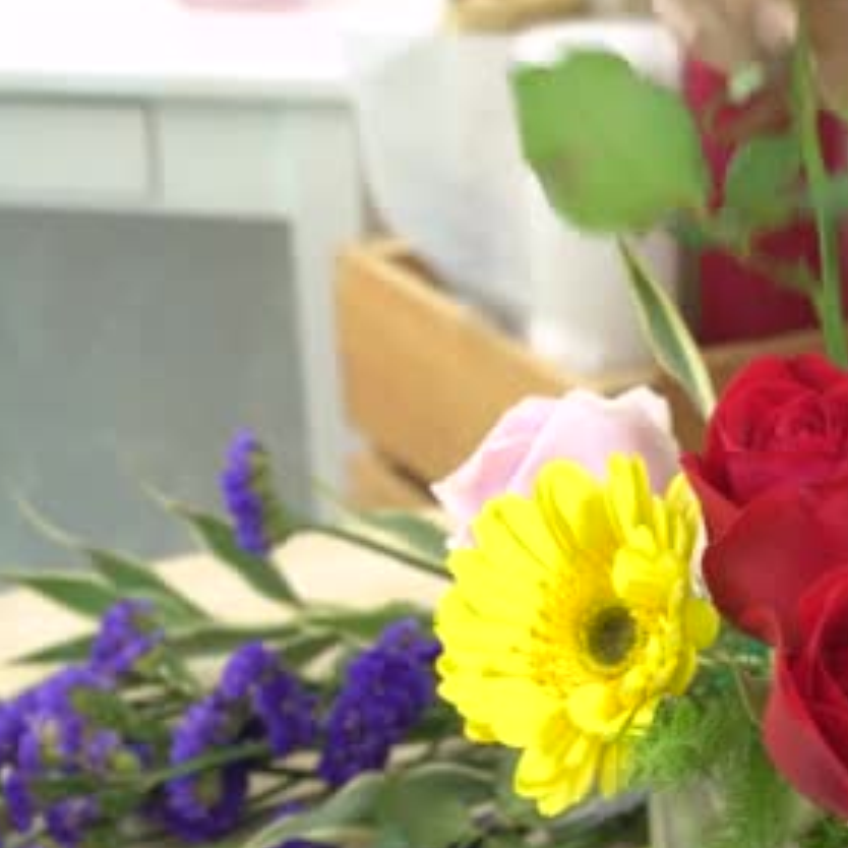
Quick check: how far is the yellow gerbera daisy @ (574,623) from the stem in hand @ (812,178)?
It comes to 12.9 centimeters.
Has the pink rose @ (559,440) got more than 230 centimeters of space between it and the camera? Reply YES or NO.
NO
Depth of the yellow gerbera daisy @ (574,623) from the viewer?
Roughly 90.6 centimeters.
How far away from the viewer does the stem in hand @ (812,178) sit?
The stem in hand @ (812,178) sits about 88.9 centimeters away.
